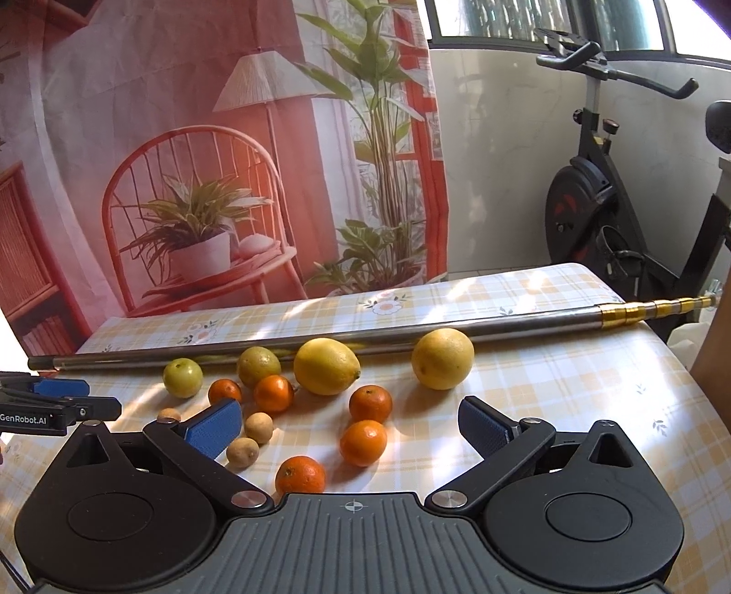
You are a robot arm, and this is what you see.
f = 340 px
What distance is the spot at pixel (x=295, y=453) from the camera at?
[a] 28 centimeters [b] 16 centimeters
[a]
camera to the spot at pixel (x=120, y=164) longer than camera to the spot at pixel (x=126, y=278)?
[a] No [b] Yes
[a]
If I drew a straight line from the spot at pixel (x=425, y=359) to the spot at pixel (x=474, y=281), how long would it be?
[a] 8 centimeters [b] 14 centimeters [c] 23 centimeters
[c]
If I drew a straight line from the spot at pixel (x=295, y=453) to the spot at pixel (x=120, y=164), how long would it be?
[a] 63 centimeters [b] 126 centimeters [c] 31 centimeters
[a]
